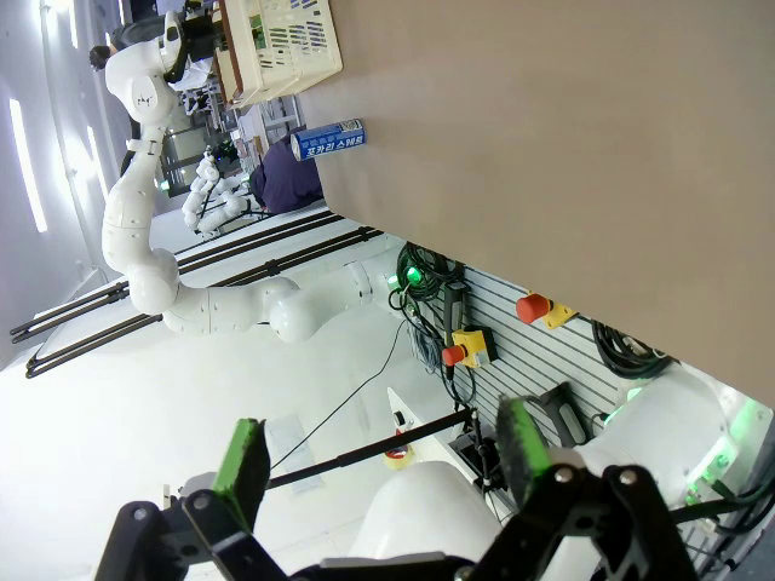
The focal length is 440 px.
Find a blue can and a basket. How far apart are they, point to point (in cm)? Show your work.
Blue can: pixel (323, 139), depth ≈ 76.4 cm
Basket: pixel (286, 45), depth ≈ 69.6 cm
Offset in the image plane ≈ 18.6 cm
Depth offset = 76.4 − 69.6 = 6.8 cm
Total distance = √(offset in the image plane² + depth offset²) = √(18.6² + 6.8²) = 19.8 cm
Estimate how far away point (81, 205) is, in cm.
353.7
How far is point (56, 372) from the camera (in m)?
1.462
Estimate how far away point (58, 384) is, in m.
1.461
